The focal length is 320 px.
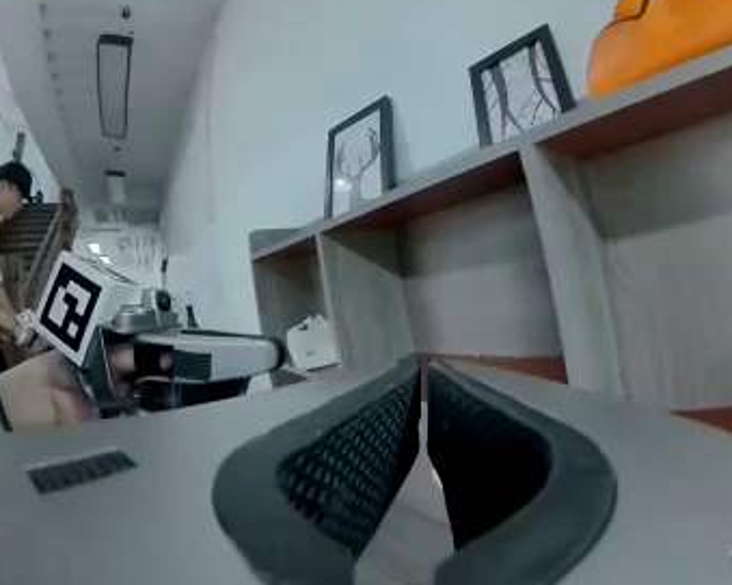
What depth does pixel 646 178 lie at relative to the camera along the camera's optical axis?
218mm

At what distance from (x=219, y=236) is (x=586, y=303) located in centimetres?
149.0

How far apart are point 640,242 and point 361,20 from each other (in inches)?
23.94

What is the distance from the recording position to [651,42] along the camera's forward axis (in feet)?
0.368

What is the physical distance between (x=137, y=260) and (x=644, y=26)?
4.969 metres

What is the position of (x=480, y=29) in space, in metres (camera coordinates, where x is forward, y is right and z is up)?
(0.308, 0.137, 0.332)

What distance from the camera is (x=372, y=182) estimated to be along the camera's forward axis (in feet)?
1.580

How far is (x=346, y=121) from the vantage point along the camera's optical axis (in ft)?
1.770

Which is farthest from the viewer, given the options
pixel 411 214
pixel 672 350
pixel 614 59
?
pixel 411 214

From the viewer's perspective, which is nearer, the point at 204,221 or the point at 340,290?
the point at 340,290

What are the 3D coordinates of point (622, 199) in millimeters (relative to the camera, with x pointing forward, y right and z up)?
(241, 243, 77)

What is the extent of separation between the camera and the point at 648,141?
0.673 feet

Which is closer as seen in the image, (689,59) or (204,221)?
(689,59)

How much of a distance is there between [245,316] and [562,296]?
1193mm

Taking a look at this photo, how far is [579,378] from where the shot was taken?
0.656ft

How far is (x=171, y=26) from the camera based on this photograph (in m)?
1.528

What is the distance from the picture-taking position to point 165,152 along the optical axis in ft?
10.161

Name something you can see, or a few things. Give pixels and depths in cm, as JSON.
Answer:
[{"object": "pack", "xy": [312, 342], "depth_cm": 55.7}]
